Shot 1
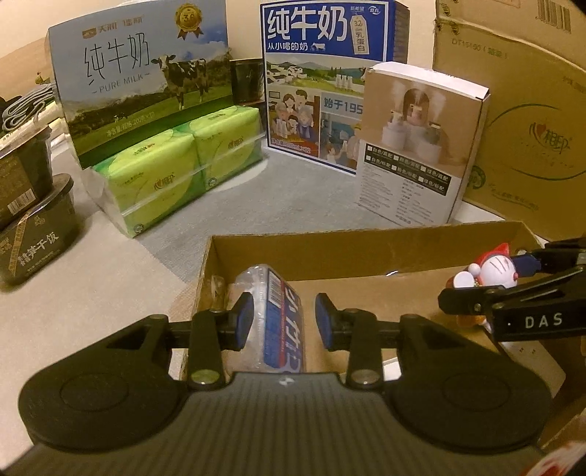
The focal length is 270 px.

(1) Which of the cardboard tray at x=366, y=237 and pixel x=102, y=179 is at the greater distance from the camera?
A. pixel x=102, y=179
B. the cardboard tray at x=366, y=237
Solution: A.
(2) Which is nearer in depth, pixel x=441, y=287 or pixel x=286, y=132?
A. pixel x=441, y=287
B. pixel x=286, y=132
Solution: A.
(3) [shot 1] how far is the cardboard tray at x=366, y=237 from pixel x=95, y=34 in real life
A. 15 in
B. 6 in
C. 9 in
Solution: A.
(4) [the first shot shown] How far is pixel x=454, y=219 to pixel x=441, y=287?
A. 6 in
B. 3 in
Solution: A.
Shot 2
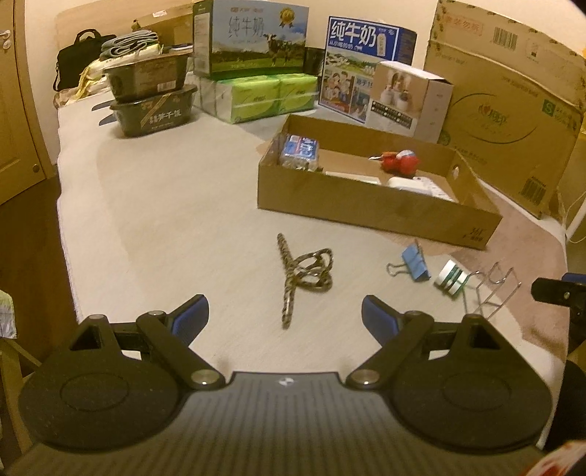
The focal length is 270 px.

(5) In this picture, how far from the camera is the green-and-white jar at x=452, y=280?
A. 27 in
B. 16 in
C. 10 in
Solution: C.
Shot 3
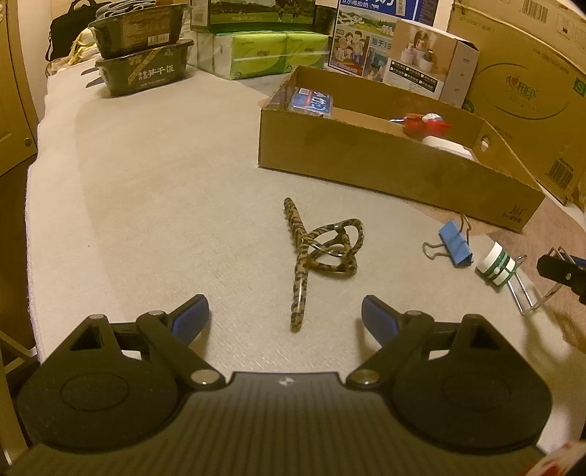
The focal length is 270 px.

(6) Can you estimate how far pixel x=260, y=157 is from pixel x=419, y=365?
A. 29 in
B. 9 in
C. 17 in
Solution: B.
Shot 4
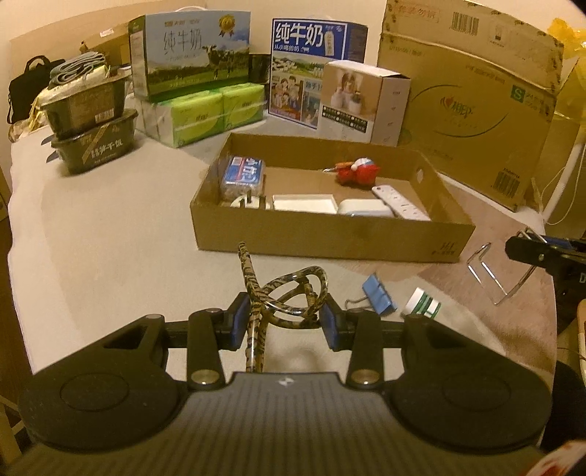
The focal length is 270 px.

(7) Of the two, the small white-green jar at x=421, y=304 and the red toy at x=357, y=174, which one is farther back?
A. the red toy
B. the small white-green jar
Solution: A.
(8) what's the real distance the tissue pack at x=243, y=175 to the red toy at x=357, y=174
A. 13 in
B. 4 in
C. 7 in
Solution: C.
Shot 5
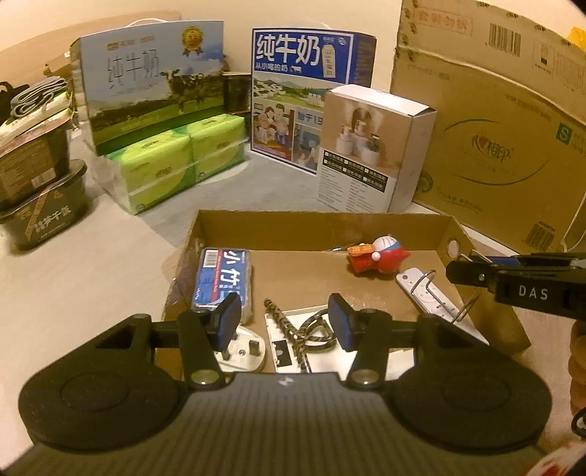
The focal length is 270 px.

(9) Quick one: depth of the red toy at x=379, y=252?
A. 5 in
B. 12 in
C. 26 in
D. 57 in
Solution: B.
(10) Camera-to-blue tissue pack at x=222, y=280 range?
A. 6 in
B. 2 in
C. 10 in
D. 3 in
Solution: C.
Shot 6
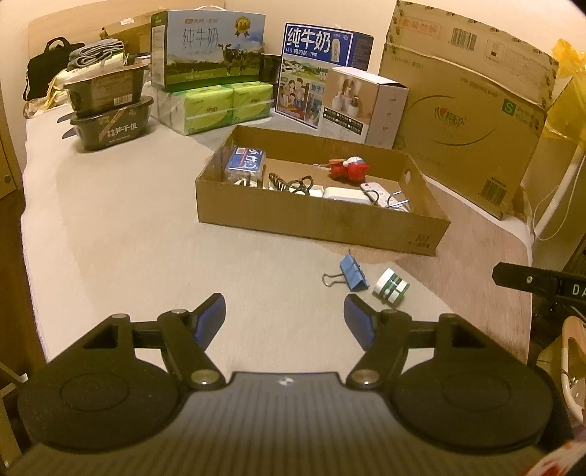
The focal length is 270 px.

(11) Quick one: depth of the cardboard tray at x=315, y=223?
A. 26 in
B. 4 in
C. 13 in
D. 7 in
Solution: C.
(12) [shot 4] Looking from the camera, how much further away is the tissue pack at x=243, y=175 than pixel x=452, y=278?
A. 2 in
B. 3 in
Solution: B.
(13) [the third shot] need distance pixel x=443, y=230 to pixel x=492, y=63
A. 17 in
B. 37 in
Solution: A.
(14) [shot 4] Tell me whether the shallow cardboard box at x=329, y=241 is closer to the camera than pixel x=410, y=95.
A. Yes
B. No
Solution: A.
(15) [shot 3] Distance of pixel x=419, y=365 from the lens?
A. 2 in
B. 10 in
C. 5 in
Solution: A.
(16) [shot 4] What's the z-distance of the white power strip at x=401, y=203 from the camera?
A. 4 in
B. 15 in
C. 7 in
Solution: B.
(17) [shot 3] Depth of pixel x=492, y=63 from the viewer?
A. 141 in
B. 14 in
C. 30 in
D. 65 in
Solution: B.
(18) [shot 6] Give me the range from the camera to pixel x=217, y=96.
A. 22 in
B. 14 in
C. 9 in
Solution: A.
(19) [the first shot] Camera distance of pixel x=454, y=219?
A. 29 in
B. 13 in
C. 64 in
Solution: B.
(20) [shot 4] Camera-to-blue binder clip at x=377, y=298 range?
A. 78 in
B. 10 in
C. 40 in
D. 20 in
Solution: B.
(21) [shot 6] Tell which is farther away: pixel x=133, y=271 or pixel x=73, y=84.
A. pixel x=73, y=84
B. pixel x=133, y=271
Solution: A.
